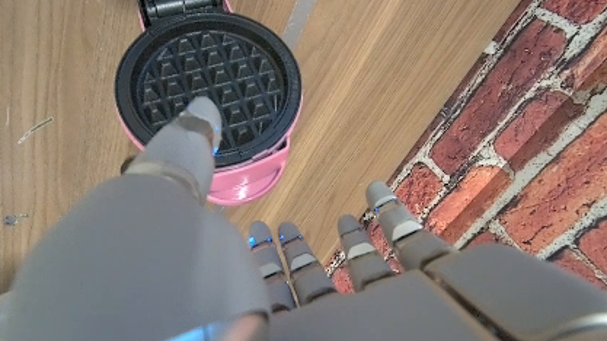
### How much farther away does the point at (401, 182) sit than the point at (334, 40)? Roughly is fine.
around 7 in

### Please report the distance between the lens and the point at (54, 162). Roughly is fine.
around 12 in

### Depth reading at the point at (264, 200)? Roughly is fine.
around 18 in

